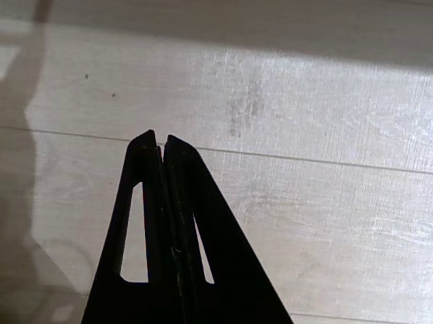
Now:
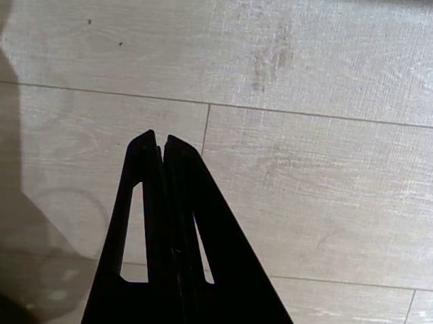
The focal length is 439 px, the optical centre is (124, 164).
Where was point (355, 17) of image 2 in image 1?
[315, 73]
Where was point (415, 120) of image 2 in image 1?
[375, 162]
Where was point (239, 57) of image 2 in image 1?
[217, 107]
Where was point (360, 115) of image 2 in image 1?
[326, 158]
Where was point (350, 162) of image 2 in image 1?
[321, 200]
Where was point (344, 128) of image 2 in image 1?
[313, 169]
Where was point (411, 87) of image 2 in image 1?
[369, 133]
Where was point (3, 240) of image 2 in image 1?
[2, 275]
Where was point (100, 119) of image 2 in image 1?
[95, 161]
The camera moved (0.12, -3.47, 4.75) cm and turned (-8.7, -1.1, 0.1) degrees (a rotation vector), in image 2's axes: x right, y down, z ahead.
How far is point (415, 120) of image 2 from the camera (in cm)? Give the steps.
Match in image 1: (375, 162)
Lens distortion: too large to triangulate
Estimated depth ≈ 46.5 cm
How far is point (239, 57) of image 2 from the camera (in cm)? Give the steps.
Match in image 1: (217, 107)
Lens distortion: small
Corrected for the turn = (217, 107) rotated by (8.7, 1.1, -0.1) degrees = (229, 37)
Shift in y = 37 - 57 = -20 px
Pixels from centre = 37 - 164 = -127 px
Depth = (focal length · move down - pixels from centre · move ahead) / shift = (439 · (-3.47) - (-127) · 4.75) / (-20) = (-1523.33 - (-603.25)) / (-20) = -920.08 / (-20) = 46.0 cm
